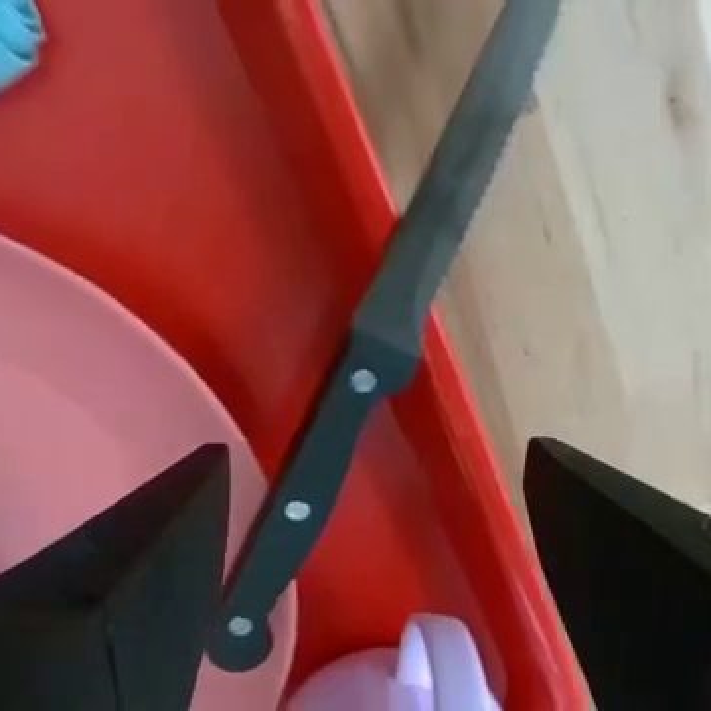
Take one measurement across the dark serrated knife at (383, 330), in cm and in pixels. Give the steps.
True span ≈ 1.7 cm
Endpoints: (353, 316), (419, 348)
Span in pixels = √((419 − 353)² + (348 − 316)²) = 73 px
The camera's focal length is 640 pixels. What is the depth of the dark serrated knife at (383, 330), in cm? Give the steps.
Depth = focal length × true span / span in pixels = 640 × 1.7 / 73 = 14.9 cm
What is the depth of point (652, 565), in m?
0.070
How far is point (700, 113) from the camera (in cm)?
16.7
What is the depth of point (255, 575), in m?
0.169
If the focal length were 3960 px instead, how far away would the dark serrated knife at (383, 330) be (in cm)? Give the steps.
Depth = focal length × true span / span in pixels = 3960 × 1.7 / 73 = 92.2 cm
